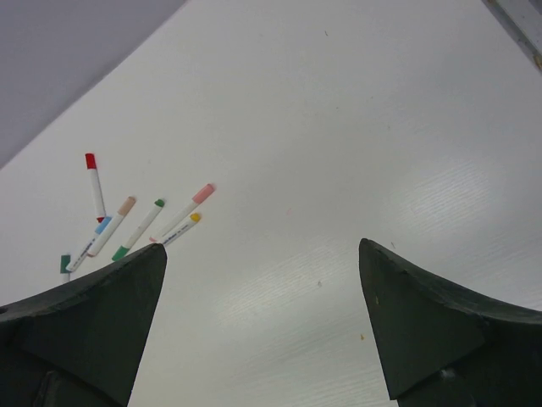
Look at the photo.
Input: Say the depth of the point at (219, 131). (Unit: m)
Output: 0.456 m
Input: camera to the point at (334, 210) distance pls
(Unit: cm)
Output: 37.9 cm
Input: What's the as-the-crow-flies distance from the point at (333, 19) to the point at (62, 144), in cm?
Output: 50.3 cm
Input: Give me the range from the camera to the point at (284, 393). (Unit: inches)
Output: 14.9 in
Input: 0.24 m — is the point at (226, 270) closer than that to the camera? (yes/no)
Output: No
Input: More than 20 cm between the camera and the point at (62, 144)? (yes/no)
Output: Yes
